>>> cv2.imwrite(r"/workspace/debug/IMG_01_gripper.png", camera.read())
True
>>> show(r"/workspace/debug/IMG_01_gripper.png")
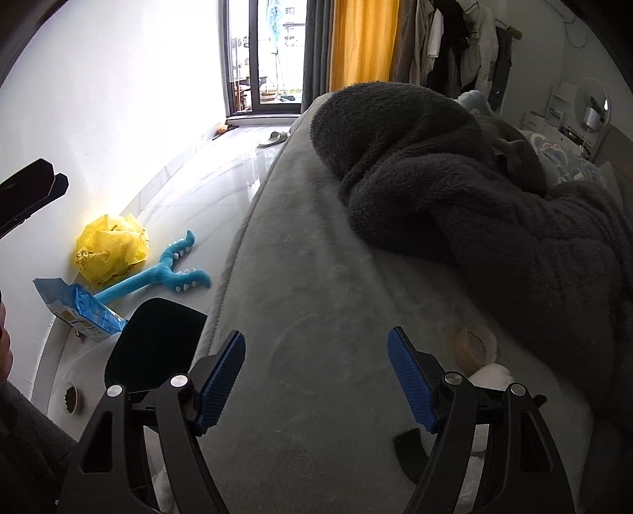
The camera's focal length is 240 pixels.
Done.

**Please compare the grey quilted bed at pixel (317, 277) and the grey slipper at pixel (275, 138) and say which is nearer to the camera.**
the grey quilted bed

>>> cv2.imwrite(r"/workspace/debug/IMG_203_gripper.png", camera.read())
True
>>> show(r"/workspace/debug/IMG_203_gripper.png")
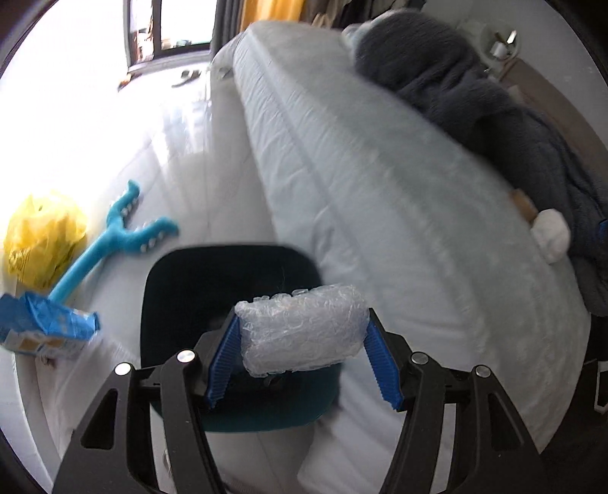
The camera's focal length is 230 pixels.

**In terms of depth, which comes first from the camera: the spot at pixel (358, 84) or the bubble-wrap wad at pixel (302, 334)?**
the bubble-wrap wad at pixel (302, 334)

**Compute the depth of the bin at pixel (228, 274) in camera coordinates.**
0.295 m

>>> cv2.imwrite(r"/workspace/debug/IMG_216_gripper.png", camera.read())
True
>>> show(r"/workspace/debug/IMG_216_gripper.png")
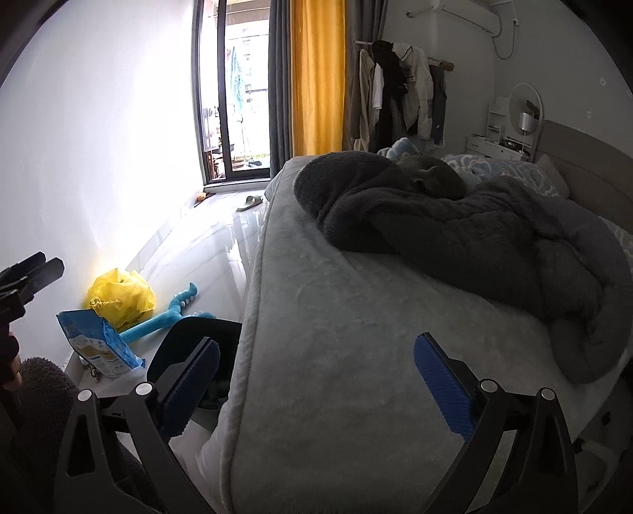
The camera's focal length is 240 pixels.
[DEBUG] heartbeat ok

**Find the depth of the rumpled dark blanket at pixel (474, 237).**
0.377 m

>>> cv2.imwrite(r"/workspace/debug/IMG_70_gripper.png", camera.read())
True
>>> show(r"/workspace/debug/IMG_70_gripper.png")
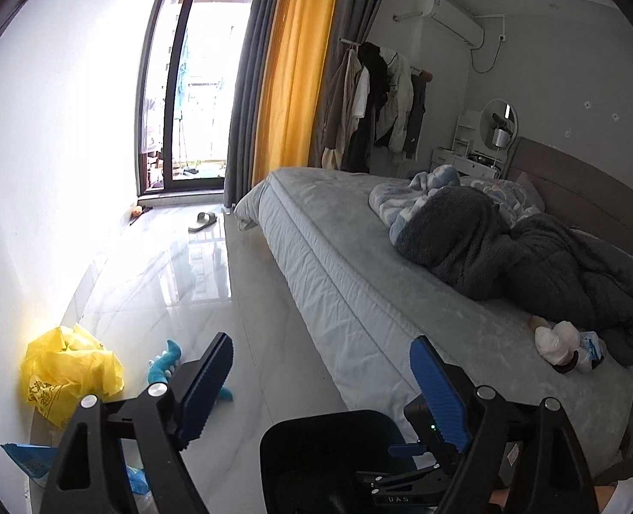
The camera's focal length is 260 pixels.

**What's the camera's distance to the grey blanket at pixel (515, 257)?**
0.365 m

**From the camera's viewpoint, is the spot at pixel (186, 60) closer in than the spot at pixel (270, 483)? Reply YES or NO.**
NO

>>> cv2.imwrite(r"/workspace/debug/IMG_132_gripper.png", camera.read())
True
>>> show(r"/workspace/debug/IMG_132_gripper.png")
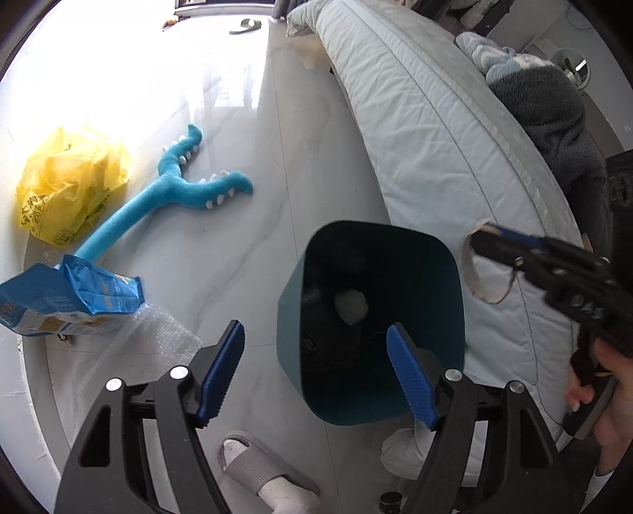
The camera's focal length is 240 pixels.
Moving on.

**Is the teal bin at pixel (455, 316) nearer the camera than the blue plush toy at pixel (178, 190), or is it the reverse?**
the teal bin

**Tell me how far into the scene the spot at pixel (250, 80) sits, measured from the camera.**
0.694 m

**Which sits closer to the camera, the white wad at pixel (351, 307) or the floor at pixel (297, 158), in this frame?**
the white wad

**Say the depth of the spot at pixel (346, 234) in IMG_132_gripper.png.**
0.281 m

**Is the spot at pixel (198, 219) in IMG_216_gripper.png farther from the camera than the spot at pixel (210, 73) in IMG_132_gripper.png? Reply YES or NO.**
YES

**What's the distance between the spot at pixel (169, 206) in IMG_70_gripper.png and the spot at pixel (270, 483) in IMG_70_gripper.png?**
1.964 m

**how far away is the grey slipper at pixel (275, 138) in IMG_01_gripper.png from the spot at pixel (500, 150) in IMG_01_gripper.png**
1.524 m

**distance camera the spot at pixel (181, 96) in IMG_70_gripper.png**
1.569 m

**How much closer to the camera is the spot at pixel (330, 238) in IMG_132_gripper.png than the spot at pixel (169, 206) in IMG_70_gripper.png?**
1.483 m

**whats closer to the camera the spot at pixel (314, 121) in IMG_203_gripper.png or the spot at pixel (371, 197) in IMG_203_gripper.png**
the spot at pixel (371, 197) in IMG_203_gripper.png

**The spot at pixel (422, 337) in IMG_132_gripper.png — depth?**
0.353 m

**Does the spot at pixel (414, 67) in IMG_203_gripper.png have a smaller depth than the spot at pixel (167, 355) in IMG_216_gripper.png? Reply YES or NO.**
YES

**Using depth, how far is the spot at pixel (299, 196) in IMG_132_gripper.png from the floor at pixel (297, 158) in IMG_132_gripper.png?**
0.126 m

